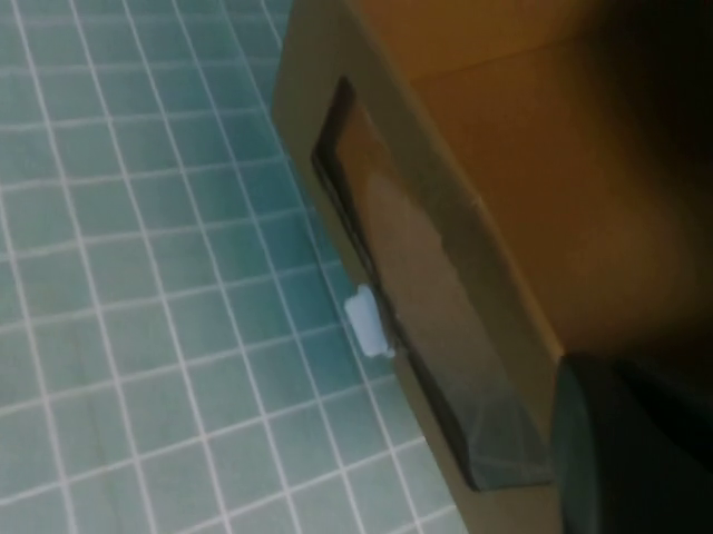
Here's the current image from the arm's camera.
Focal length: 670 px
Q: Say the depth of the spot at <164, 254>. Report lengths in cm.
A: 45.6 cm
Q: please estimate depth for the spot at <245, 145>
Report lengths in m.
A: 0.525 m
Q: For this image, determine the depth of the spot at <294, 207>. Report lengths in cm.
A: 51.7 cm
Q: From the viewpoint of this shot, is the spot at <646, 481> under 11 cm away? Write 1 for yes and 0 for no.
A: 1
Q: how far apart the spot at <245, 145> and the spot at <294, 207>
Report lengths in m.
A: 0.063 m
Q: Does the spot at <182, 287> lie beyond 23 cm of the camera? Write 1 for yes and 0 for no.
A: 1
